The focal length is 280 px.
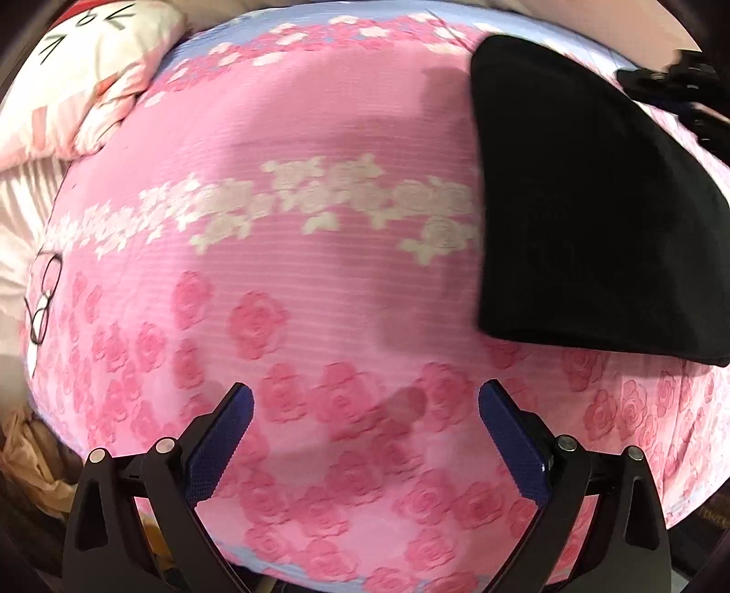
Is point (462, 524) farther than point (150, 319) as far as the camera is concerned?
No

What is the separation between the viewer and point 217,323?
6.21 inches

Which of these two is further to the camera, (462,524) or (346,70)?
(346,70)

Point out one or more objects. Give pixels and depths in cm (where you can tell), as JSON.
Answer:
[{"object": "black pants", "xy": [593, 205], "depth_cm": 13.3}, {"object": "cartoon-print pillow", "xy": [87, 78]}]

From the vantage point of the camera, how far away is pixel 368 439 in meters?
0.136

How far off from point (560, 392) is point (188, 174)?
1.044 feet

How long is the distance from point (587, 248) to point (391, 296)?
12.6 cm

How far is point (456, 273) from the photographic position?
151mm

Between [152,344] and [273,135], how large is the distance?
0.606 ft

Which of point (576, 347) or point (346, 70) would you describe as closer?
point (576, 347)

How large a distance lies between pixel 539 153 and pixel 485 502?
223 mm

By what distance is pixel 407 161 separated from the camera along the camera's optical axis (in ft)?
0.557

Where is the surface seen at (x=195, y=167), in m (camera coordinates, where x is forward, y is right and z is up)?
(0.192, -0.147, 0.120)

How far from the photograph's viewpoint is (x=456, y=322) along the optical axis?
0.477 ft

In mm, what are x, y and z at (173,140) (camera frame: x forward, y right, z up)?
(209, -202, 174)

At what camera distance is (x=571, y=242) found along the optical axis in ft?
0.434

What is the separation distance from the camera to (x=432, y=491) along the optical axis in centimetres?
12.6

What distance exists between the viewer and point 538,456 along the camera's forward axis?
6.0 cm
